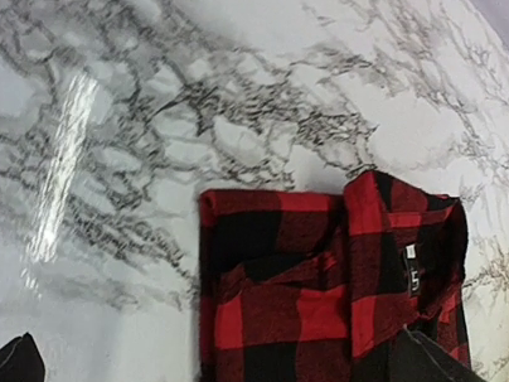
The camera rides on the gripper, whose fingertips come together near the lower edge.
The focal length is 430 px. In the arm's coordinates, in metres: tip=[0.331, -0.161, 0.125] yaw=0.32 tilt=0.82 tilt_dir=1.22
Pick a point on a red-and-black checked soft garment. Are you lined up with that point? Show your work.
Red-and-black checked soft garment: pixel (310, 286)
Going straight down, the gripper lands at: (86, 296)
Offset right in the image: about 0.117 m
Offset up in the image: about -0.003 m
Image right, in the arm's axes = (cos(yaw), sin(yaw)) = (cos(0.32), sin(0.32)) = (0.949, 0.315)
Image up, in the arm's axes = (-sin(yaw), cos(yaw)) = (-0.315, 0.949)
Move = offset right * image right + offset up * image up = 0.117 * (0.949, 0.315) + (-0.003) * (-0.315, 0.949) = (0.112, 0.034) m
Goal = tip + move = (0.331, -0.161) + (0.112, 0.034) = (0.443, -0.127) m
Length of the move = sqrt(0.112^2 + 0.034^2) = 0.117 m
Lined up (within 0.02 m)? 0.117 >= 0.02, so no
